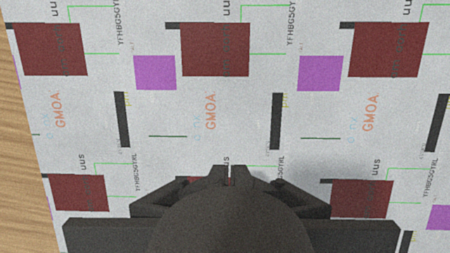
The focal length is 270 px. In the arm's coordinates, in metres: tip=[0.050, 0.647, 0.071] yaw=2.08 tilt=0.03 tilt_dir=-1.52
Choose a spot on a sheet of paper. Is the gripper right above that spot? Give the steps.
Sheet of paper: pixel (241, 102)
Going straight down, the gripper lands at: (230, 151)
Offset right in the picture ≈ 0.007 m
Offset up in the picture ≈ 0.033 m
Picture right, in the arm's axes = (cos(yaw), sin(yaw)) = (cos(2.08), sin(2.08)) = (-0.487, 0.873)
Picture up, in the arm's axes = (-sin(yaw), cos(yaw)) = (-0.873, -0.487)
Move = offset right × picture right + offset up × picture up = 0.007 × (-0.487, 0.873) + 0.033 × (-0.873, -0.487) = (-0.032, -0.010) m
New position = tip + move = (0.050, 0.647) + (-0.032, -0.010) = (0.018, 0.637) m
Length of the move = √((-0.032)² + (-0.010)²) = 0.034 m
Lined up (within 0.02 m)? 0.034 ≥ 0.02, so no
